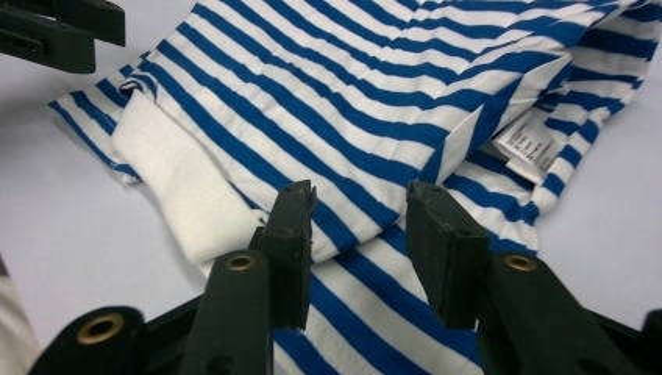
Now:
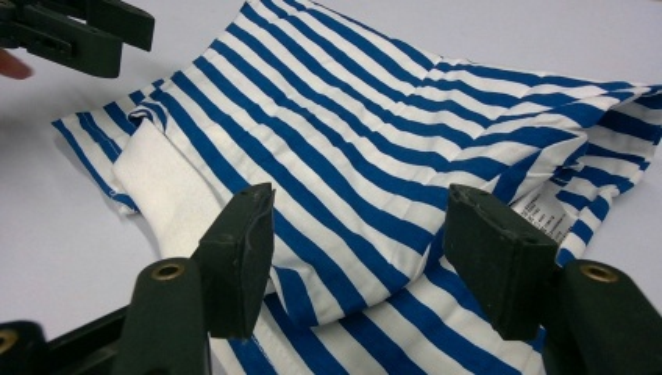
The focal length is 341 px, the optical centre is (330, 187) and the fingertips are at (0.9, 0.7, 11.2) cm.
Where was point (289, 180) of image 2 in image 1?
[279, 133]
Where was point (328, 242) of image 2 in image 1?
[319, 187]
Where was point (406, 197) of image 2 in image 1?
[393, 138]
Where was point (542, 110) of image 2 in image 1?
[525, 35]
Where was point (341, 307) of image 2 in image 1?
[334, 245]
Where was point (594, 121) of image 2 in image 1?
[576, 39]
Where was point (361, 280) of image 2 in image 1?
[352, 219]
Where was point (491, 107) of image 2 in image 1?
[476, 40]
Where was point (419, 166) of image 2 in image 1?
[405, 107]
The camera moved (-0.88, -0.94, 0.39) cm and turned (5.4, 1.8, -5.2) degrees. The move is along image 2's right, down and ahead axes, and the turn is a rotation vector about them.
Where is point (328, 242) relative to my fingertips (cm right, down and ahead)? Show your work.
Match in image 1: (319, 187)
Lens distortion: small
Corrected for the turn = (319, 187) rotated by (-5.4, -1.8, 5.2) degrees = (307, 218)
Disparity in y = 218 - 242 = -24 px
Pixels from centre = 218 - 187 = 31 px
Depth = (focal length * move down - pixels from centre * move ahead) / disparity = (341 * (-0.94) - 31 * 0.39) / (-24) = (-320.54 - 12.09) / (-24) = -332.63 / (-24) = 13.9 cm
Right of the camera = (x - centre x) * depth / focal length = (328 - 330) * 13.9 / 341 = -0.1 cm
Down from the camera = (y - centre y) * depth / focal length = (242 - 187) * 13.9 / 341 = 2.2 cm
From the fingertips = (right, down, depth) - fingertips = (-0.1, 2.2, 13.9) - (0.9, 0.7, 11.2) = (-1.0, 1.5, 2.7) cm
Would closing now pinch that exact spot? no
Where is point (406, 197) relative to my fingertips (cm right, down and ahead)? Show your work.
Match in image 1: (393, 138)
Lens distortion: small
Corrected for the turn = (393, 138) rotated by (-5.4, -1.8, 5.2) degrees = (384, 176)
Disparity in x = 384 - 406 = -22 px
Pixels from centre = 384 - 330 = 54 px
Depth = (focal length * move right - pixels from centre * move ahead) / disparity = (341 * (-0.88) - 54 * 0.39) / (-22) = (-300.08 - 21.06) / (-22) = -321.14 / (-22) = 14.6 cm
Right of the camera = (x - centre x) * depth / focal length = (406 - 330) * 14.6 / 341 = 3.3 cm
Down from the camera = (y - centre y) * depth / focal length = (197 - 187) * 14.6 / 341 = 0.4 cm
From the fingertips = (right, down, depth) - fingertips = (3.3, 0.4, 14.6) - (0.9, 0.7, 11.2) = (2.4, -0.3, 3.4) cm
Would closing now pinch that exact spot? no
